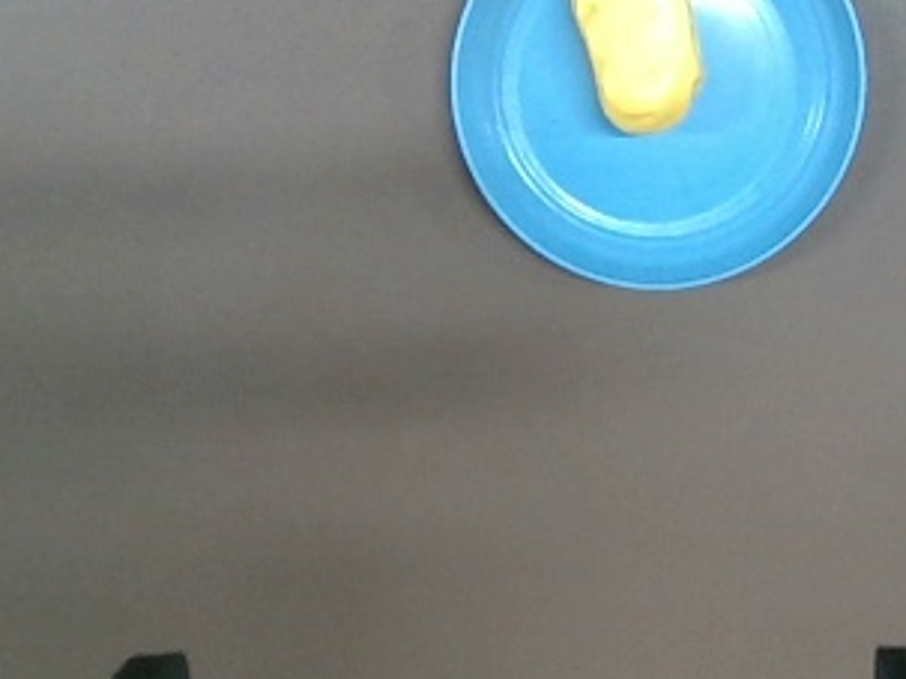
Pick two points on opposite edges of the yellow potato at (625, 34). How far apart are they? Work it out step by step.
True size ≈ 4.8 cm
Edges: (587, 43), (692, 19)
Apparent size = sqrt((692 - 587)^2 + (43 - 19)^2) = 108 px
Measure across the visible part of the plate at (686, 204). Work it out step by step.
True size ≈ 19.8 cm
Edges: (453, 82), (865, 82)
Apparent size = 865 - 453 = 412 px
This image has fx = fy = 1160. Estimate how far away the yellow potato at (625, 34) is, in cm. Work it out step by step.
Depth = focal length * true size / apparent size = 1160 * 4.8 / 108 = 51.6 cm
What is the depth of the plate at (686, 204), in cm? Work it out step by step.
Depth = focal length * true size / apparent size = 1160 * 19.8 / 412 = 55.7 cm
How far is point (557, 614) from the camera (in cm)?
63.1
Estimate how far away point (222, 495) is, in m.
0.624
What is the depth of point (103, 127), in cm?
58.7
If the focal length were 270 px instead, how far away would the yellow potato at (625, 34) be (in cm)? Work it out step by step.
Depth = focal length * true size / apparent size = 270 * 4.8 / 108 = 12.0 cm
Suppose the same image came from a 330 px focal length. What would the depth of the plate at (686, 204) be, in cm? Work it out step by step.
Depth = focal length * true size / apparent size = 330 * 19.8 / 412 = 15.9 cm
